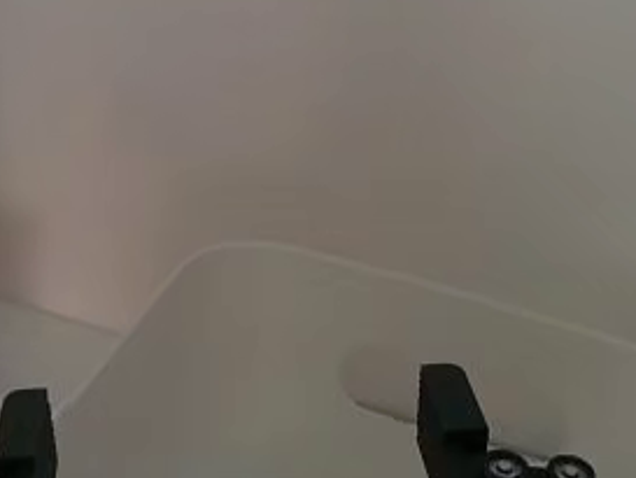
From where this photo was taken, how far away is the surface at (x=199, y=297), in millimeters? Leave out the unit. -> 323
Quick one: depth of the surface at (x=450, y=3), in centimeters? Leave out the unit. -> 33.4
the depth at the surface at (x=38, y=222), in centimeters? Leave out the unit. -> 43.8
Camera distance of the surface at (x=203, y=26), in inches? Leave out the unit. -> 14.3
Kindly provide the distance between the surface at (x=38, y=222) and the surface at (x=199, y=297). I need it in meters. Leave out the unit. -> 0.151
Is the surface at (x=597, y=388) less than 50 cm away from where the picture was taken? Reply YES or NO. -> YES.
